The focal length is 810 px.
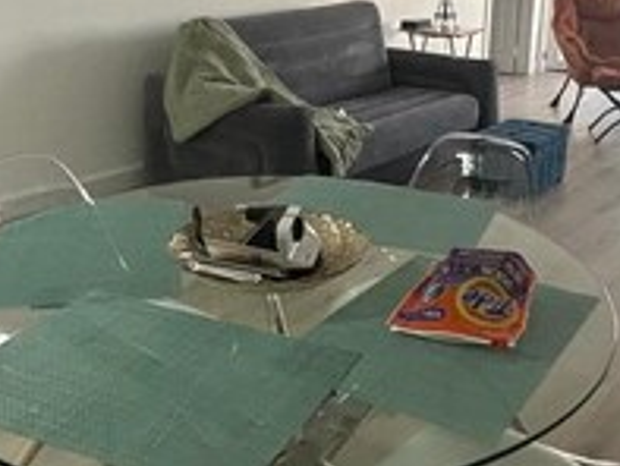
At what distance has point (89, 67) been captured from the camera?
3727 millimetres

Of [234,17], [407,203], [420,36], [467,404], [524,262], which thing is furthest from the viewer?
[420,36]

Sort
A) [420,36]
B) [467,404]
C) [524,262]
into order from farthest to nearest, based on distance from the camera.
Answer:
[420,36], [524,262], [467,404]

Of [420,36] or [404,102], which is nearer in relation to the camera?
[404,102]

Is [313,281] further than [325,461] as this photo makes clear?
Yes

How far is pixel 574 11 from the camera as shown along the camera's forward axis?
5.40m

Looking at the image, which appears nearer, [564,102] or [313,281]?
[313,281]

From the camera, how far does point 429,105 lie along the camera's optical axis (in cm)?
408

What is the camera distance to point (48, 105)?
3628mm

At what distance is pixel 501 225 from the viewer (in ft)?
5.96

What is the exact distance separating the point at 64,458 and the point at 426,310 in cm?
58

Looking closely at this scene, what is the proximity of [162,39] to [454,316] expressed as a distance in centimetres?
301

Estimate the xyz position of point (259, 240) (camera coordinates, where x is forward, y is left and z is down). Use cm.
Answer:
(153, 9, 1)

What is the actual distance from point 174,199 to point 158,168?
6.24 feet

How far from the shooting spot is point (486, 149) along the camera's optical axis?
96.0 inches

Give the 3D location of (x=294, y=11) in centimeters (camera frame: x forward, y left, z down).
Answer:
(434, 7, -120)

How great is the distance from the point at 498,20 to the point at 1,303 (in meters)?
6.28

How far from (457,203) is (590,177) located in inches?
107

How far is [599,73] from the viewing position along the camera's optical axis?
4.96 metres

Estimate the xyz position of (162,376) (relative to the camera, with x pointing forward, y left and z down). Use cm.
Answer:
(122, 21, 20)

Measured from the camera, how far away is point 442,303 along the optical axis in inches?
52.9

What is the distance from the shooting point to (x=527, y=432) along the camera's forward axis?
1124mm

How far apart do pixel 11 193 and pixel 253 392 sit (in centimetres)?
138
